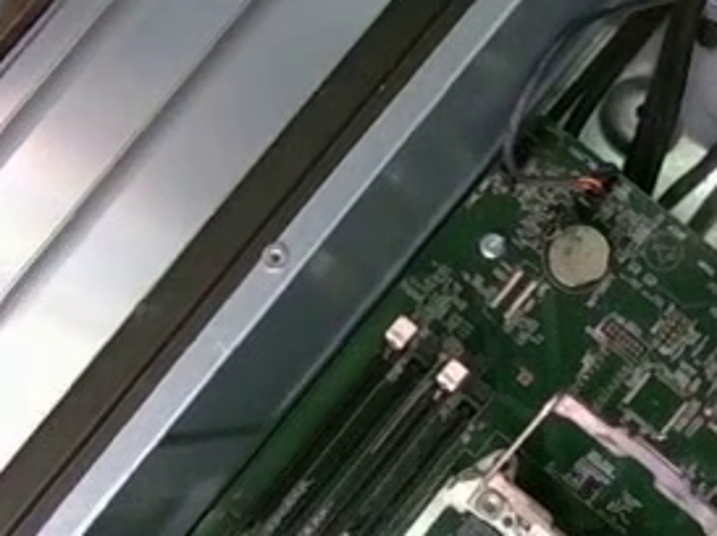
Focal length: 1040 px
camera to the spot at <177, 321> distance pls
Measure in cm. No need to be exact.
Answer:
19 cm.
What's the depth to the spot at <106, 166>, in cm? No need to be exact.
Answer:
39 cm.
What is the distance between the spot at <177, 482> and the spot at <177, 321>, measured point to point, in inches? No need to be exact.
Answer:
4 in.
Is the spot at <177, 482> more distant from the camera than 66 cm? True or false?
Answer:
False.
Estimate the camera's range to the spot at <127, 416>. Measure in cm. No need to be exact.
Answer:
19 cm.
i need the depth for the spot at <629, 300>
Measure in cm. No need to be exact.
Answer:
33 cm.
